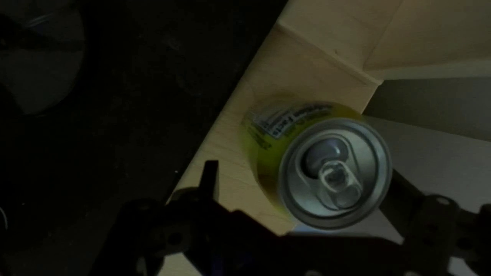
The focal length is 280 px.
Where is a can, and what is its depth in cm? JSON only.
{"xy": [317, 153], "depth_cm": 12.1}
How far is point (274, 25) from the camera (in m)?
0.22
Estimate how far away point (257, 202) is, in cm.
25.3
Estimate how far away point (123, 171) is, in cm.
23.1
